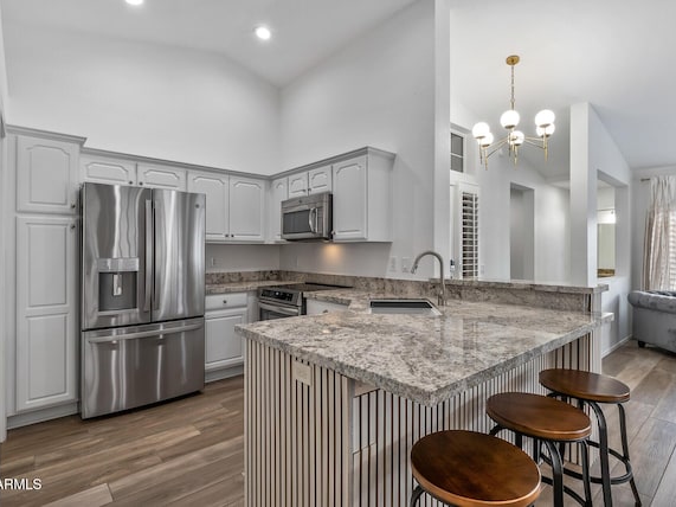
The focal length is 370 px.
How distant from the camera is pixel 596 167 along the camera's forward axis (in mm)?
4623

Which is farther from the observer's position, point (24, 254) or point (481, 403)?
point (24, 254)

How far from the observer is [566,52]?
12.4 ft

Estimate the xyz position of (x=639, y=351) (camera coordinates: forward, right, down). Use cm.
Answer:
(505, 410, 133)

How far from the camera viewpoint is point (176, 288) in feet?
11.0

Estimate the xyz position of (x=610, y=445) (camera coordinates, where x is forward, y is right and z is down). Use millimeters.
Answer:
(2585, 1894, 1337)

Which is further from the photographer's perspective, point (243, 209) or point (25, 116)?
point (243, 209)

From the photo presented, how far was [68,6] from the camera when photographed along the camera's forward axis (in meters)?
3.25

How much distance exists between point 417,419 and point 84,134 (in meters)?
3.95

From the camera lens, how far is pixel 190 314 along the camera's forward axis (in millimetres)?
3434

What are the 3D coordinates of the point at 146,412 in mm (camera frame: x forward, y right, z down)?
(3079, -1596, 1325)

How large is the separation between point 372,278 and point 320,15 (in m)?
2.67

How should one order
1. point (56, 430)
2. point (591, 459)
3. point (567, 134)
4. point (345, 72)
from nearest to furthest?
1. point (591, 459)
2. point (56, 430)
3. point (345, 72)
4. point (567, 134)

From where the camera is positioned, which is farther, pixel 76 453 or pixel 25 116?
pixel 25 116

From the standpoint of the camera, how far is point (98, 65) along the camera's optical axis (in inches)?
145

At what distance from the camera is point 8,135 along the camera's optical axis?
2.70 meters

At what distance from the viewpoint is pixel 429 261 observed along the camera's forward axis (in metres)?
3.34

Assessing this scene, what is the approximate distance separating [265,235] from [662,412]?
4.19 metres

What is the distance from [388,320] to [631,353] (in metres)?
4.79

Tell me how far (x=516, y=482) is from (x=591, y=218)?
4405 millimetres

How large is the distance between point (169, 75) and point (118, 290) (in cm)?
254

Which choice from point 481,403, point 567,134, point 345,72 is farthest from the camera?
point 567,134

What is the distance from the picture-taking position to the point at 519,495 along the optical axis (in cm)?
101
